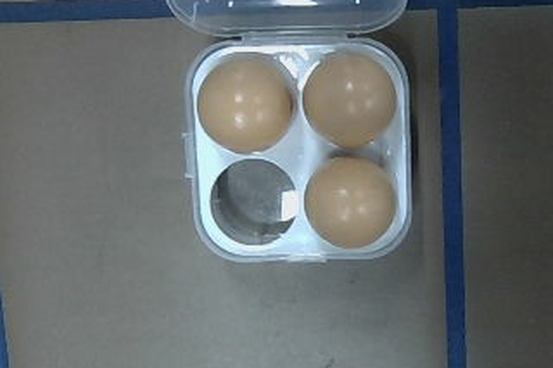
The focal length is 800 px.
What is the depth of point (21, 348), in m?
0.417
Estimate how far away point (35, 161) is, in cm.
40.3
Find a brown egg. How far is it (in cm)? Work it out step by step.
Pixel: (349, 192)
Opposite edges: (319, 233), (383, 169)
Apparent span = √((383 − 319)² + (233 − 169)²) = 91 px
Real span ≈ 4.0 cm
Depth = focal length × real span ÷ apparent span = 800 × 4.0 ÷ 91 = 35.2 cm
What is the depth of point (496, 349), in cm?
41.9
